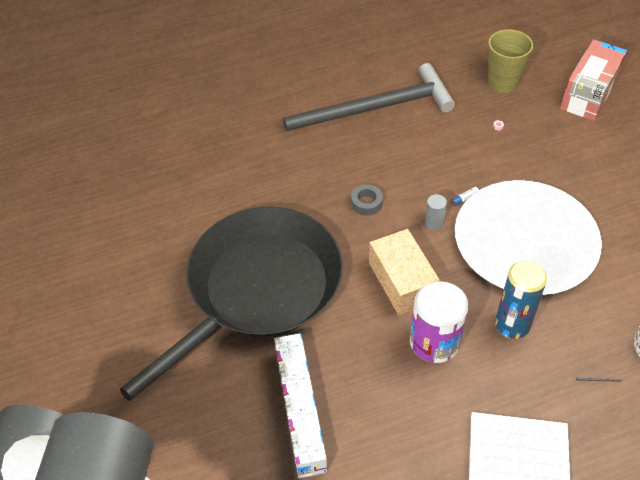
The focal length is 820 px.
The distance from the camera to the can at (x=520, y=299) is 1.13 meters.
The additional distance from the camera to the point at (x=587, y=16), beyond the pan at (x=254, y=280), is 0.38 meters.
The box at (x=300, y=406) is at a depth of 1.11 meters.
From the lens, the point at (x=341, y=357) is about 1.21 meters away.
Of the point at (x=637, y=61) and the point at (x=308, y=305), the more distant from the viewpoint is the point at (x=637, y=61).
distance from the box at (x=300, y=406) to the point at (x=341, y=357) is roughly 0.13 meters
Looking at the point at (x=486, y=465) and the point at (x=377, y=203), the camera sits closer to the point at (x=486, y=465).
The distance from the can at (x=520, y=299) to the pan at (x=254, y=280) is 0.41 meters.
